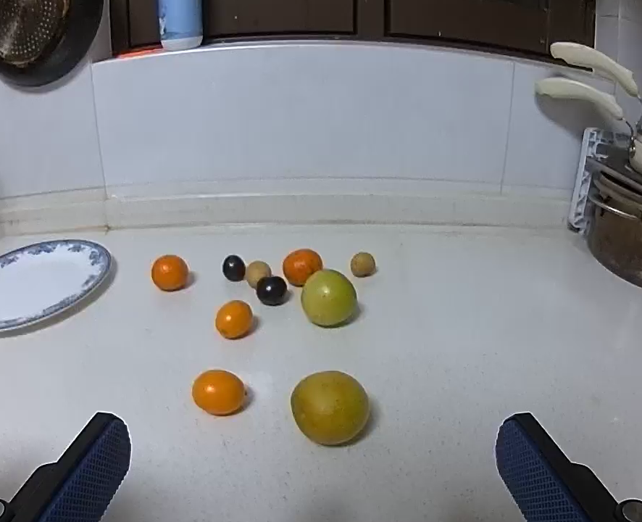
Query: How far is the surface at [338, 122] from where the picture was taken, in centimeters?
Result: about 58.5 centimeters
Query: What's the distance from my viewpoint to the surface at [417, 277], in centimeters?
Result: about 49.5 centimeters
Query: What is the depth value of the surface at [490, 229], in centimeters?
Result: about 62.8 centimeters
